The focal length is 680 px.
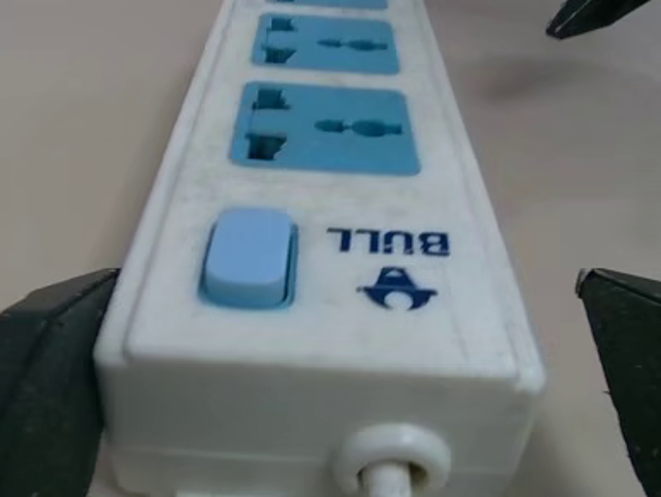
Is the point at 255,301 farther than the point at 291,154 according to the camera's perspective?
No

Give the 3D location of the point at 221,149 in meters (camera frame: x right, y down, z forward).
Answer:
(-0.020, -0.018, 0.124)

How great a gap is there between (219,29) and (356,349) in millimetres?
110

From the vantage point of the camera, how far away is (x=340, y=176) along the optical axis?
120 mm

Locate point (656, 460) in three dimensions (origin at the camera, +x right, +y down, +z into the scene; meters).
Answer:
(0.040, 0.026, 0.084)

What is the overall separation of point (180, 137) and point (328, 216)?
1.42 inches

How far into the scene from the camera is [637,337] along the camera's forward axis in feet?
0.291

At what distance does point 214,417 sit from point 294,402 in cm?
1.1

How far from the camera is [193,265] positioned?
98mm

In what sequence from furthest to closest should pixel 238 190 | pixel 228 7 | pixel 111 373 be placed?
pixel 228 7 → pixel 238 190 → pixel 111 373

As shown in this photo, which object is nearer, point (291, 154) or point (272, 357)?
point (272, 357)

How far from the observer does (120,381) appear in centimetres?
8.6

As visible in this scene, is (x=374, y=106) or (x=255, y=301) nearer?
(x=255, y=301)

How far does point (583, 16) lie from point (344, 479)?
0.141 meters

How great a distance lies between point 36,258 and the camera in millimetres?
146

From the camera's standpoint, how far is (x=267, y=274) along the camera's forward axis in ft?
0.303

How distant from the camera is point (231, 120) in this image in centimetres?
13.3

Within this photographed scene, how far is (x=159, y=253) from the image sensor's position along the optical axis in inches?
3.88

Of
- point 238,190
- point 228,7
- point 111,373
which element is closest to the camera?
point 111,373

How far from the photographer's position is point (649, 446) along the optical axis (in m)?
0.085

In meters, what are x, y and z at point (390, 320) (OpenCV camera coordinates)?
(0.008, 0.010, 0.093)

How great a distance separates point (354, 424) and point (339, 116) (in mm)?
67

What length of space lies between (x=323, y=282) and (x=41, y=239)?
8.6 centimetres
